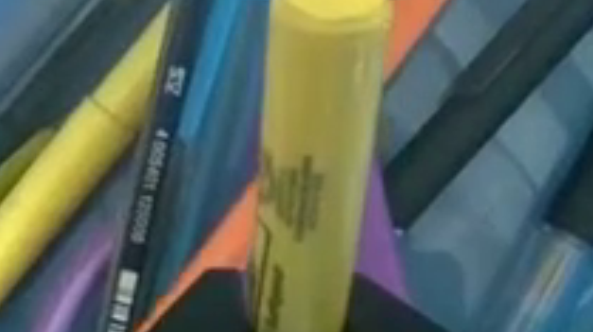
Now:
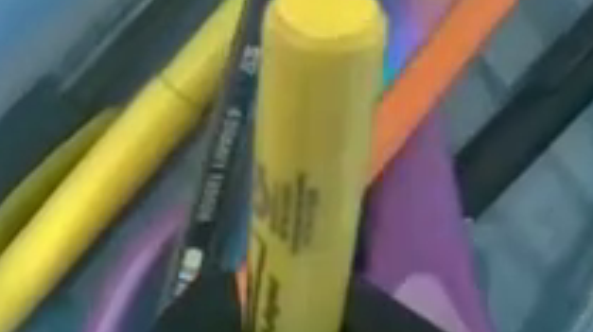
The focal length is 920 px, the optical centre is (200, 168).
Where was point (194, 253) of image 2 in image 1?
[129, 275]
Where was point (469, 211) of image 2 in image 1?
[399, 222]
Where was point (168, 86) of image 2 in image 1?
[100, 107]
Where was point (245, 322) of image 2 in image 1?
on the gripper
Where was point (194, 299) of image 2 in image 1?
on the gripper
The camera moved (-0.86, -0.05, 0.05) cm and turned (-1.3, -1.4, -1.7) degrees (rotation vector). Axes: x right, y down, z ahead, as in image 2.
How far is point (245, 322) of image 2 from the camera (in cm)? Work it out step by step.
Match in image 1: it moves with the camera, so can't triangulate
Depth: about 9.1 cm
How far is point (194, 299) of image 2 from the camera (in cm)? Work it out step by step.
Match in image 1: it moves with the camera, so can't triangulate
Depth: about 9.3 cm
